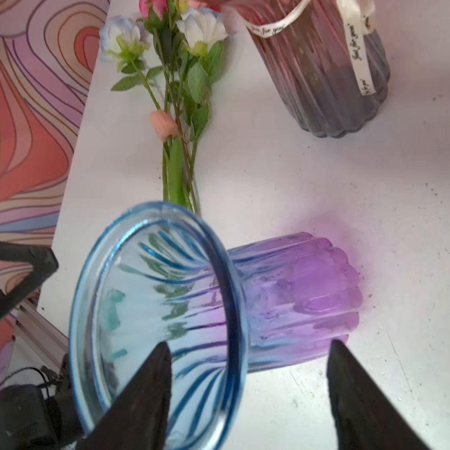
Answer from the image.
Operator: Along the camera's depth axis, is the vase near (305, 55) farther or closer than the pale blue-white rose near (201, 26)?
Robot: Closer
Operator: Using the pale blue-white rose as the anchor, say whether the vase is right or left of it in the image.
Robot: Right
